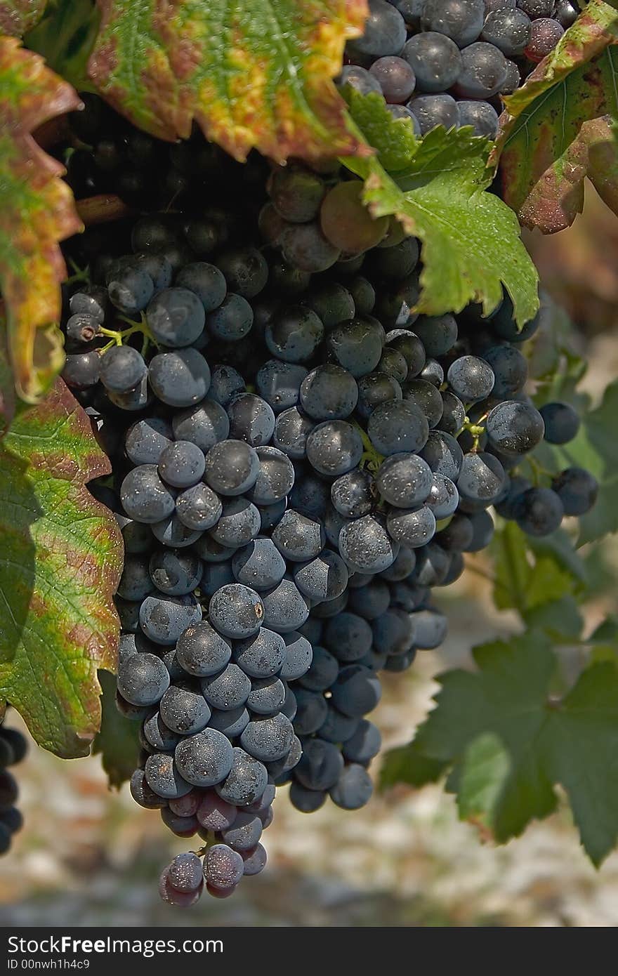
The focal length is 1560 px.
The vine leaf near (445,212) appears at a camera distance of 0.448 m.
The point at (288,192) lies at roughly 0.434 m from the camera.
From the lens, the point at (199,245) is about 0.457 m away.
